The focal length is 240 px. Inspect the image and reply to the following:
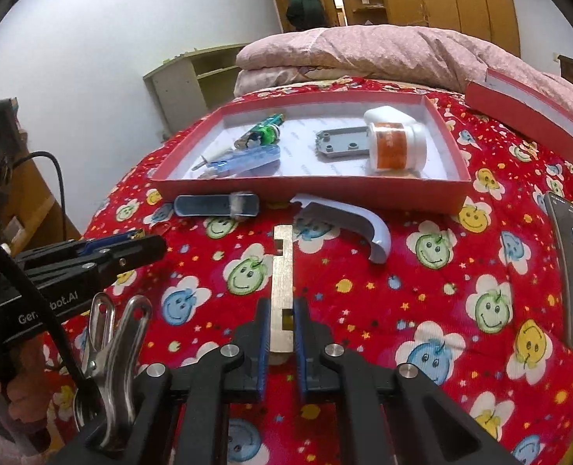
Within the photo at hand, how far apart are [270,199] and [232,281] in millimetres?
69

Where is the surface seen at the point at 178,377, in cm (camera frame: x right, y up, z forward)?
(-3.7, -4.8, 6.4)

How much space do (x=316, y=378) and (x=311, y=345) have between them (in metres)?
0.016

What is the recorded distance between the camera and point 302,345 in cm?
8.2

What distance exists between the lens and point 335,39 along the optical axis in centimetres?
59.9

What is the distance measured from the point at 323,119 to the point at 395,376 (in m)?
0.285

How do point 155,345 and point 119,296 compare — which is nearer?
point 155,345

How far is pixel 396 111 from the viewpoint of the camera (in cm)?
21.8

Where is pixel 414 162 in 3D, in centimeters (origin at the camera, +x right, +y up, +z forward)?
(9.8, 5.5, 16.0)

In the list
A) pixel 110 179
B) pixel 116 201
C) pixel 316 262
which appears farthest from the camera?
pixel 110 179

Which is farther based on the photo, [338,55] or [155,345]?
[338,55]

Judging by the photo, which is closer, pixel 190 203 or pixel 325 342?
pixel 325 342

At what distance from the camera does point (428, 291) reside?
12.1 cm

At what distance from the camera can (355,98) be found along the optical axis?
0.837 feet

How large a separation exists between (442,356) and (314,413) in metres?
0.073

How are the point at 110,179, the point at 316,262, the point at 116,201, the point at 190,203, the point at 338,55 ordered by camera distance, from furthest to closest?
1. the point at 110,179
2. the point at 338,55
3. the point at 116,201
4. the point at 190,203
5. the point at 316,262

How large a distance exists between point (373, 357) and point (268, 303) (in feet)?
0.201

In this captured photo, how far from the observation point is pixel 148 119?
123.1 cm

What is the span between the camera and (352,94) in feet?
0.829

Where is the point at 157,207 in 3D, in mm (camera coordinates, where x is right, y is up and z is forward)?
(-142, 29, 238)

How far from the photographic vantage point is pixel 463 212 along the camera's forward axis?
14.8 centimetres

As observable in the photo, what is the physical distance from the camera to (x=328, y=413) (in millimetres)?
91

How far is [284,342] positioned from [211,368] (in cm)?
4.6
